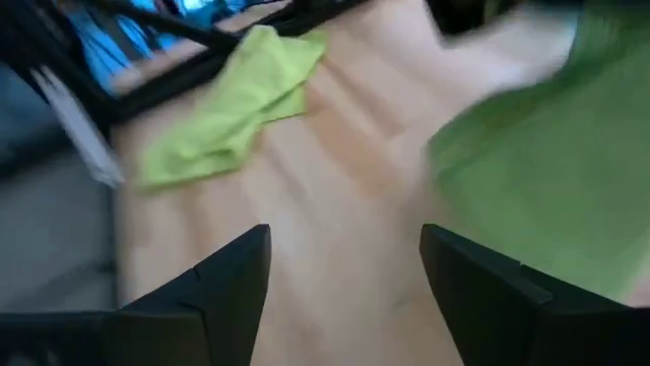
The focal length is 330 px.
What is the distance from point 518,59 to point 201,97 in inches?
16.16

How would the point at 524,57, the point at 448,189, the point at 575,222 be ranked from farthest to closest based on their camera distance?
the point at 524,57 → the point at 448,189 → the point at 575,222

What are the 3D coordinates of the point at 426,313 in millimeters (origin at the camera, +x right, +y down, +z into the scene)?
(72, 93, 231)

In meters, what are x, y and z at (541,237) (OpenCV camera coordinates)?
(0.161, 0.041, 0.241)

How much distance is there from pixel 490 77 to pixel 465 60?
4.3 centimetres

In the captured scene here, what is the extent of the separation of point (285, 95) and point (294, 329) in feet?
0.931

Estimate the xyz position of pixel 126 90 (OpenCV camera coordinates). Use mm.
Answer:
(-303, -139, 504)

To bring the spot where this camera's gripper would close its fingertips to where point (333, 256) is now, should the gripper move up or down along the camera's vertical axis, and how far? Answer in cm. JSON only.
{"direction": "down", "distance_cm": 4.4}

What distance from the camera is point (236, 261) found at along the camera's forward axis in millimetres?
75

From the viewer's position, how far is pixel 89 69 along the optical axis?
0.454 m

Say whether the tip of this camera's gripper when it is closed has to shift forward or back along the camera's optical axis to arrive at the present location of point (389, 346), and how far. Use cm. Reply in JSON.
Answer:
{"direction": "forward", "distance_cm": 11.5}

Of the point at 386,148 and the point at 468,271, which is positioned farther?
the point at 386,148

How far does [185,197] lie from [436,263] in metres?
0.323

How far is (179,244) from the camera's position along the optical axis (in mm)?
323

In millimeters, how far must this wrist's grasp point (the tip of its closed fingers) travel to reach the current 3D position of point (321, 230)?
186

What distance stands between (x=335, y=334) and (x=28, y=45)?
1.526 ft

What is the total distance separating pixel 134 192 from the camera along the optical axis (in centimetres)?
38.7

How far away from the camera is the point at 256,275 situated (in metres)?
0.084

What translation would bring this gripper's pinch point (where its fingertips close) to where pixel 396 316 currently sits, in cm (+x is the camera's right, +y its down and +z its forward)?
(4.2, 7.8, 12.5)

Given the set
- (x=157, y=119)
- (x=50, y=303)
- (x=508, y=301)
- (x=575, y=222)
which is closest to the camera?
(x=508, y=301)

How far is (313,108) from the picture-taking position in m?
0.402

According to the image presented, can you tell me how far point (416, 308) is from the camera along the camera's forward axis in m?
0.235

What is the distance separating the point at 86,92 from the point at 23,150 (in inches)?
5.87

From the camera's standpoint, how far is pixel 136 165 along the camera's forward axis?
41.3 cm

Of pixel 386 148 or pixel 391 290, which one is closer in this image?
pixel 391 290

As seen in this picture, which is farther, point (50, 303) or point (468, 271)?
point (50, 303)

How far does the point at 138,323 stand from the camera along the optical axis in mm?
38
